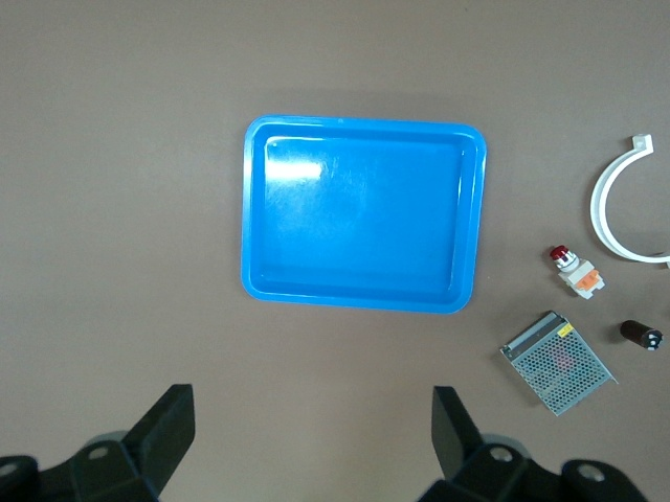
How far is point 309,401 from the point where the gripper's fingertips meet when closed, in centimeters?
50.7

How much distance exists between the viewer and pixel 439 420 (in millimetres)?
140

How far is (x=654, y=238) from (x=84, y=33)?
34.50 inches

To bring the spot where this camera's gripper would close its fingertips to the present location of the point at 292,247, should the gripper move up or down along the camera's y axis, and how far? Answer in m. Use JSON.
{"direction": "up", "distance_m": 0.075}

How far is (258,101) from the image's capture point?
0.583 metres

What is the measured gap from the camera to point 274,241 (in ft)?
2.000

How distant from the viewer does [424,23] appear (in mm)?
557

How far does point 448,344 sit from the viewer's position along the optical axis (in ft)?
2.026

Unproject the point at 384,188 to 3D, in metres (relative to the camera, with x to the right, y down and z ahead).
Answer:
(0.067, -0.097, 0.591)

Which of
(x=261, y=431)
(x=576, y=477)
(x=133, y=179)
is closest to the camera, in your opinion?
(x=576, y=477)

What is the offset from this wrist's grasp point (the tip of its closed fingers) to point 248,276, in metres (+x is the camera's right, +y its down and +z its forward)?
(-0.121, -0.031, 0.431)

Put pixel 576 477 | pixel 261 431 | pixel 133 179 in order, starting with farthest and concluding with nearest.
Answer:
pixel 261 431, pixel 133 179, pixel 576 477

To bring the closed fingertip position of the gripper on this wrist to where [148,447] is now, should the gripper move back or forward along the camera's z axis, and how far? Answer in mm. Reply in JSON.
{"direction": "back", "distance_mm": 49}

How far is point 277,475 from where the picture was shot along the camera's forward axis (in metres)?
0.662

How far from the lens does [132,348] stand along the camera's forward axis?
0.645 meters

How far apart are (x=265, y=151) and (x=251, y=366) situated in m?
0.332

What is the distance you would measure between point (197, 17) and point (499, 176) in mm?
487

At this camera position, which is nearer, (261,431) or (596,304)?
(596,304)

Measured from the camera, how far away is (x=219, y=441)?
2.163 feet

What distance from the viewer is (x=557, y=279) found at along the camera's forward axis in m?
0.596

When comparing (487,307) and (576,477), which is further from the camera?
(487,307)

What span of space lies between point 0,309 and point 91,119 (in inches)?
13.42

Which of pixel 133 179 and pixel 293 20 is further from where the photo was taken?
pixel 133 179

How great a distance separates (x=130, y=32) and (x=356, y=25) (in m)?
0.325

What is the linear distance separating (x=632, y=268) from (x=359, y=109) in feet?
1.510

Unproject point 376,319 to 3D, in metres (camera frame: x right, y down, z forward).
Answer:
(0.058, 0.097, 0.618)

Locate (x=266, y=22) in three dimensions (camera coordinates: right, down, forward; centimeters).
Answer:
(-10.1, -32.9, 56.7)
